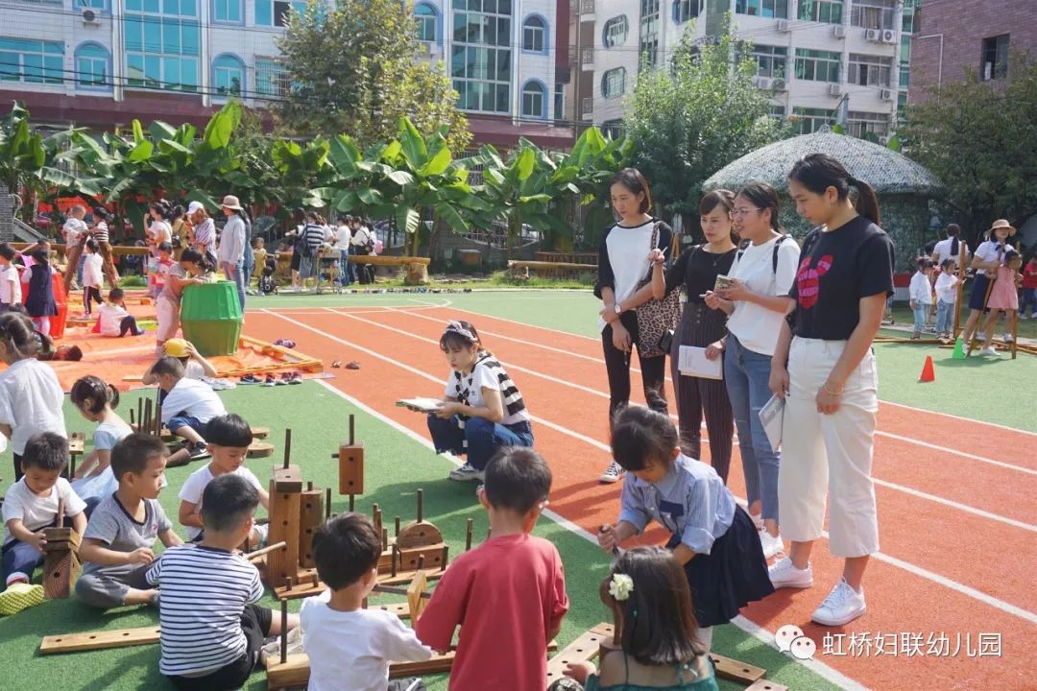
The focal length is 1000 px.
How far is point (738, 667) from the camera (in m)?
3.990
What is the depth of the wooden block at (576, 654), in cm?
403.9
